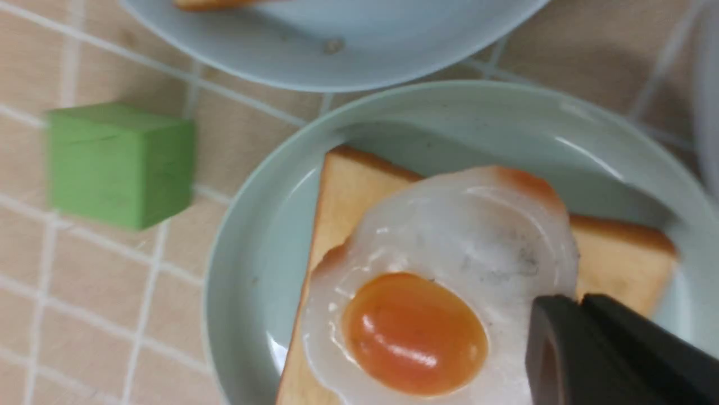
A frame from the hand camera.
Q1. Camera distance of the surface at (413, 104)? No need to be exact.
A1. 0.17m

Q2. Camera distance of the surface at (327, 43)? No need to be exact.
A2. 0.18m

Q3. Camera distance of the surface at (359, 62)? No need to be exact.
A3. 0.17m

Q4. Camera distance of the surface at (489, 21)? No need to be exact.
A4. 0.15m

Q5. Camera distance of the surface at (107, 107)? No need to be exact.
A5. 0.19m

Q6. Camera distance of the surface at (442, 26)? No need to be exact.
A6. 0.16m

